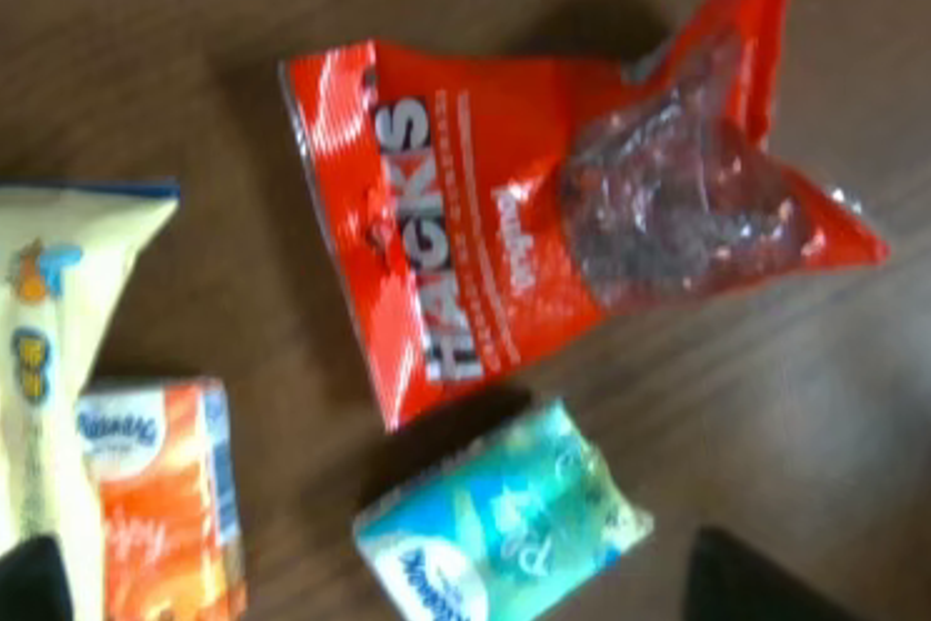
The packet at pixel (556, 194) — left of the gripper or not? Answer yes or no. No.
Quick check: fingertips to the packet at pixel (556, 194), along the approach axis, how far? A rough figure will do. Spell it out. Fourteen centimetres.
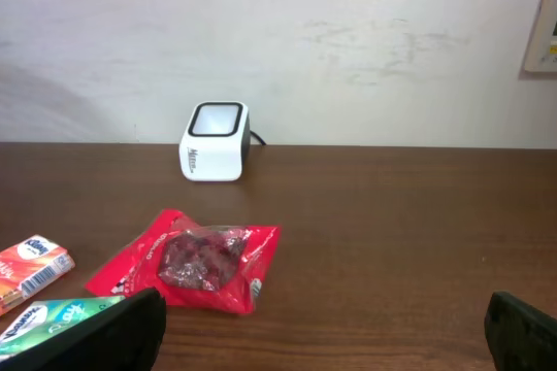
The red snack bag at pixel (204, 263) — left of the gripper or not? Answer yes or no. Yes.
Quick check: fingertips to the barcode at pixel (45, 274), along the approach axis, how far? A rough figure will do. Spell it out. Eighteen centimetres.
